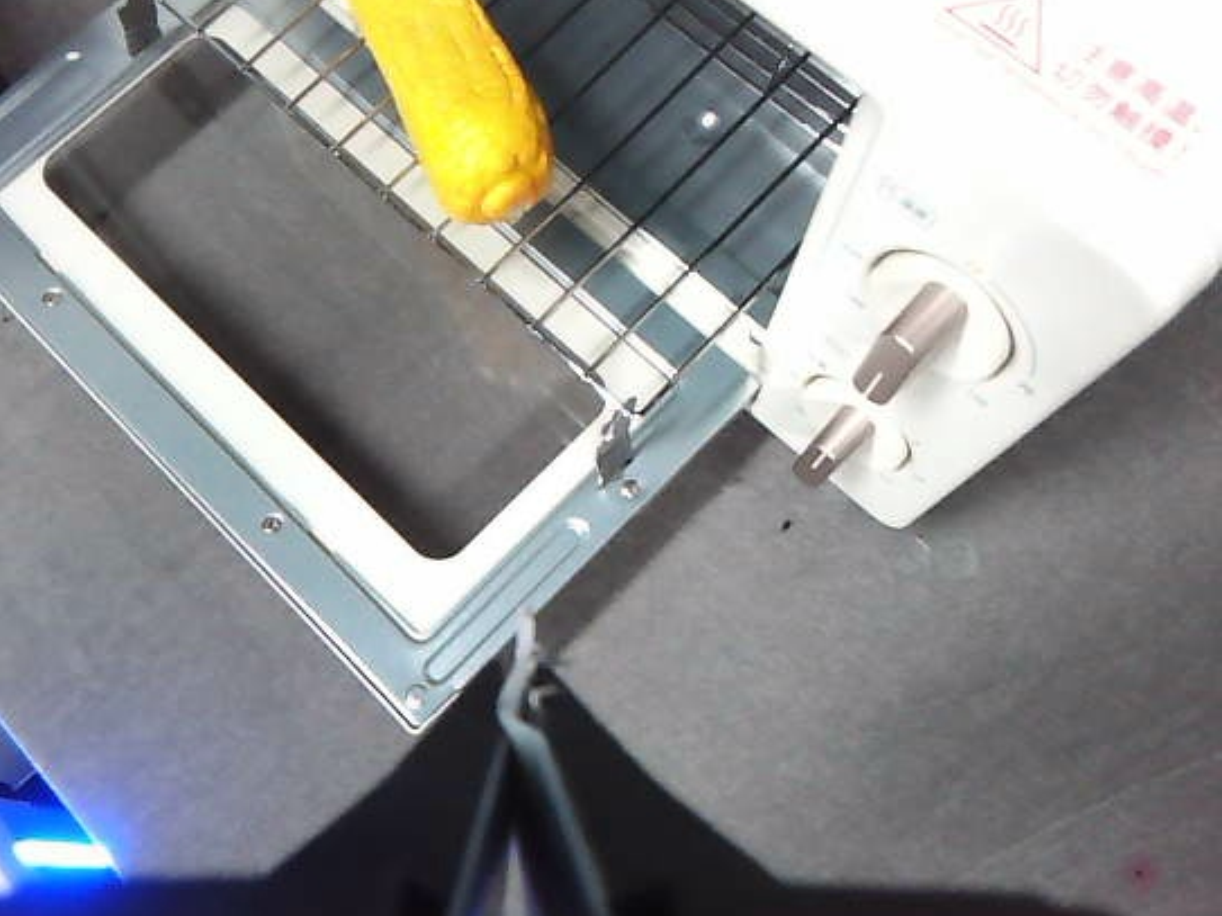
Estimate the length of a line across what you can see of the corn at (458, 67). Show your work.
Physical size ≈ 3.6 cm
Endpoints: (393, 97), (504, 47)
Apparent size = √((504 - 393)² + (97 - 47)²) = 122 px
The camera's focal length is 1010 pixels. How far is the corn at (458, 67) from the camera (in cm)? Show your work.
Distance from the camera = focal length × physical size / apparent size = 1010 × 3.6 / 122 = 29.8 cm
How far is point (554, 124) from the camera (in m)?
0.397
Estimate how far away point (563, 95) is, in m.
0.399
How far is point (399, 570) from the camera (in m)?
0.332
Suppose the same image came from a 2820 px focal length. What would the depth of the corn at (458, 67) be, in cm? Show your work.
Distance from the camera = focal length × physical size / apparent size = 2820 × 3.6 / 122 = 83.2 cm
